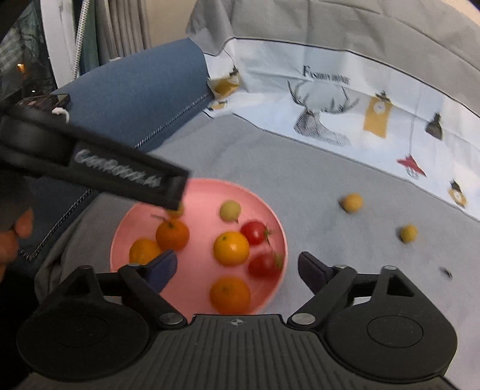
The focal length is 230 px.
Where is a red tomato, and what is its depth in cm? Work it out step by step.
Position in the image: (265, 264)
Endpoints: (248, 265), (282, 263)
Apparent size = √((282 - 248)² + (265 - 263)²) = 34 px
True size ≈ 3.6 cm
Depth = focal length · true size / apparent size = 230 · 3.6 / 34 = 24.4 cm
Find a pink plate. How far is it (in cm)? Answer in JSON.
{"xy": [187, 291], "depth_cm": 21.8}
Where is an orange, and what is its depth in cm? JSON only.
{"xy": [229, 293], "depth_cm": 19.3}
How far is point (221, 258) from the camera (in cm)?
22.9
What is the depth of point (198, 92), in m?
0.46
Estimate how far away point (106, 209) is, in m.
0.27
